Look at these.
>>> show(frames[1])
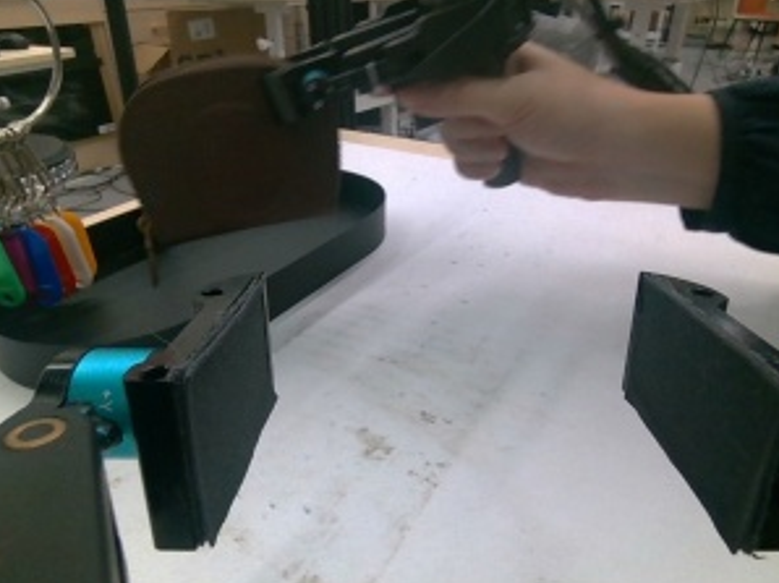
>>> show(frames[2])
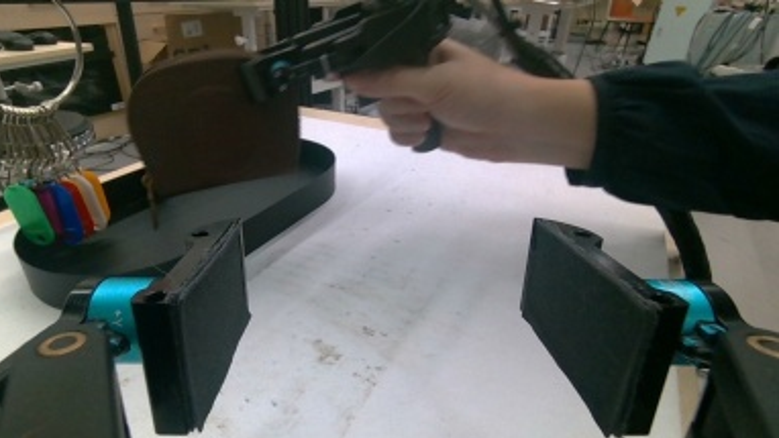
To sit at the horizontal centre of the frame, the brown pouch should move right.
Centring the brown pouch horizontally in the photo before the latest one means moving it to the right.
